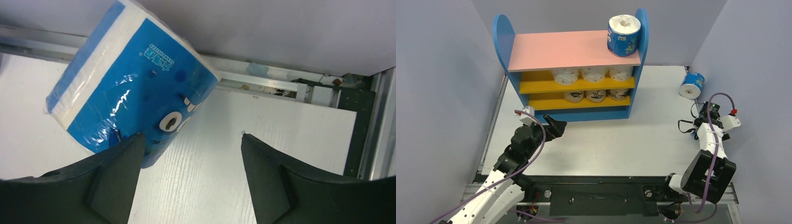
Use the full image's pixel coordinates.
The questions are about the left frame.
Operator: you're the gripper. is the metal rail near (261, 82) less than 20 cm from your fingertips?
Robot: Yes
